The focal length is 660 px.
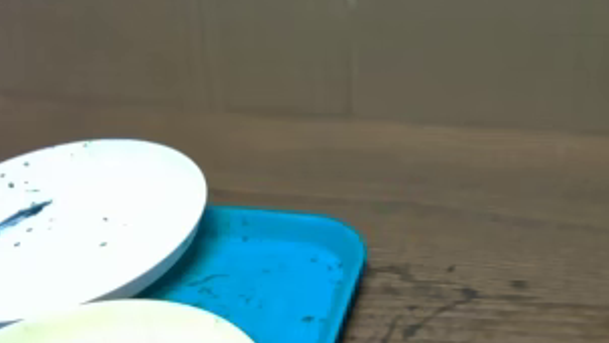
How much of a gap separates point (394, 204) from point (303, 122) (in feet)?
0.592

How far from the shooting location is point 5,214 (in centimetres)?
48.6

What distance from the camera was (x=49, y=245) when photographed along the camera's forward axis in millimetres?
460

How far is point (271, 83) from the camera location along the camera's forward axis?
0.653 meters

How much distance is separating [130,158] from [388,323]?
24.3cm

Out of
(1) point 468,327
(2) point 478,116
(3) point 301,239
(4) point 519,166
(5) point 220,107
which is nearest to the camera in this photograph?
(1) point 468,327

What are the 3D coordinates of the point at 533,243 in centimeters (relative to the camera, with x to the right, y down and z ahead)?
(15.4, 4.8, 42.4)

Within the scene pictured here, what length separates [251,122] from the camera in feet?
2.127

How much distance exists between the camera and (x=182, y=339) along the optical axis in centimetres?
35.5

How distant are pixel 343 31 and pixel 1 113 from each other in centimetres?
35.8

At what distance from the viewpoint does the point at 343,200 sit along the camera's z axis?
0.498 meters

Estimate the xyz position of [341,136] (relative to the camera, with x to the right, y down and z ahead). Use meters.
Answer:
(0.036, -0.033, 0.603)

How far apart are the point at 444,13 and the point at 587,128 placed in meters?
0.167

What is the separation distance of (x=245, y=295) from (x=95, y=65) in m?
0.400

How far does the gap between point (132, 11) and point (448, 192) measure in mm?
370

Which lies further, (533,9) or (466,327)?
(533,9)

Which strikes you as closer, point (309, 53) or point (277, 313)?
point (277, 313)

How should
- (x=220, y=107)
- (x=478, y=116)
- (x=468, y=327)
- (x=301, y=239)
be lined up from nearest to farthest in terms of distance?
(x=468, y=327)
(x=301, y=239)
(x=478, y=116)
(x=220, y=107)

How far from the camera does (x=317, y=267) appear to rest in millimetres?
421

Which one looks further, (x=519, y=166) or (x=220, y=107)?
(x=220, y=107)

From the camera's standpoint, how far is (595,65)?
0.535 m

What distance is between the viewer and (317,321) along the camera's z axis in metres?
0.374

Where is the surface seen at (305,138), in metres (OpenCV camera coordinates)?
(0.003, -0.031, 0.605)
